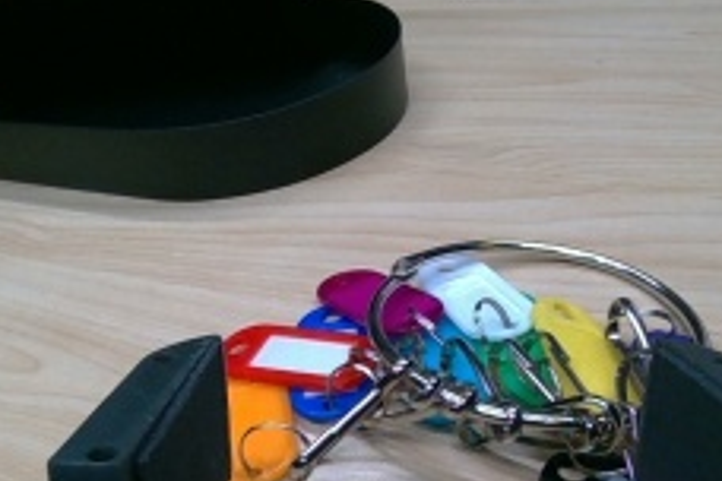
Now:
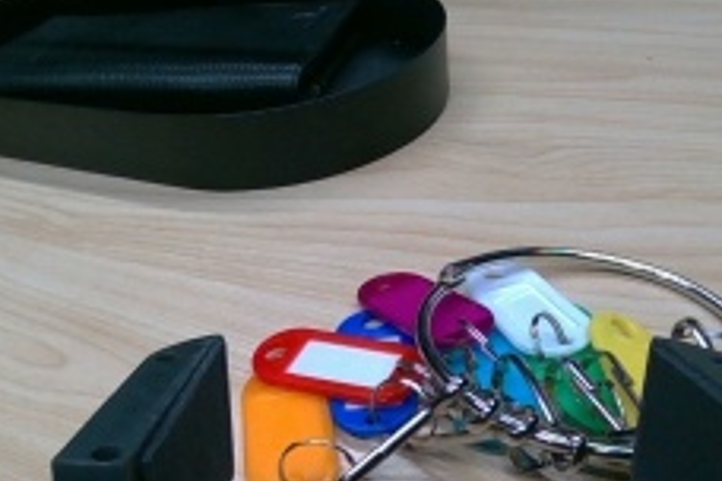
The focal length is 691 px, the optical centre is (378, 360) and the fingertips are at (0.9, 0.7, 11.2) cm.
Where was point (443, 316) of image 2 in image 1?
[395, 306]
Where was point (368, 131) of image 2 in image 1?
[330, 138]
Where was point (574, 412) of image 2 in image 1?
[516, 389]
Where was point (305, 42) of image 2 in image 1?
[265, 56]
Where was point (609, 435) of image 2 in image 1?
[544, 406]
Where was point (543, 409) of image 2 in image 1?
[483, 386]
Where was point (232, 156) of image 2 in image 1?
[200, 167]
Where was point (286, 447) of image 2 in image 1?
[245, 432]
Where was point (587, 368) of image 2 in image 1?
[529, 349]
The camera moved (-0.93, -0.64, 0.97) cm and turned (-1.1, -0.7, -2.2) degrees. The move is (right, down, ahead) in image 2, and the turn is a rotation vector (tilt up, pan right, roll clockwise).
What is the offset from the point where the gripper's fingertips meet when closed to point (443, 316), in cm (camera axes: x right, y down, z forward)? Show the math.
Same point in image 1: (395, 306)
Lens distortion: small
Without the rotation = (395, 306) rotated by (1.1, 0.7, 2.2) degrees = (406, 293)
Shift in x = 406 - 443 = -37 px
Pixels from centre = 406 - 378 = 28 px
Depth = (focal length * move right - pixels from centre * move ahead) / shift = (691 * (-0.93) - 28 * 0.97) / (-37) = (-642.63 - 27.16) / (-37) = -669.79 / (-37) = 18.1 cm
Right of the camera = (x - centre x) * depth / focal length = (443 - 378) * 18.1 / 691 = 1.7 cm
Down from the camera = (y - centre y) * depth / focal length = (316 - 360) * 18.1 / 691 = -1.2 cm
Offset = (right, down, depth) - fingertips = (1.7, -1.2, 18.1) - (0.9, 0.7, 11.2) = (0.8, -1.9, 6.9) cm
Between the fingers? no
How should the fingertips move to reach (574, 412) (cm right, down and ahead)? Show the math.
Same point in image 1: (516, 389)
Lens distortion: small
Without the rotation = (516, 389) rotated by (1.1, 0.7, 2.2) degrees = (524, 381)
Shift in x = 524 - 574 = -50 px
Pixels from centre = 524 - 378 = 146 px
Depth = (focal length * move right - pixels from centre * move ahead) / shift = (691 * (-0.93) - 146 * 0.97) / (-50) = (-642.63 - 141.62) / (-50) = -784.25 / (-50) = 15.7 cm
Right of the camera = (x - centre x) * depth / focal length = (574 - 378) * 15.7 / 691 = 4.5 cm
Down from the camera = (y - centre y) * depth / focal length = (412 - 360) * 15.7 / 691 = 1.2 cm
Offset = (right, down, depth) - fingertips = (4.5, 1.2, 15.7) - (0.9, 0.7, 11.2) = (3.6, 0.5, 4.5) cm
Between the fingers? no
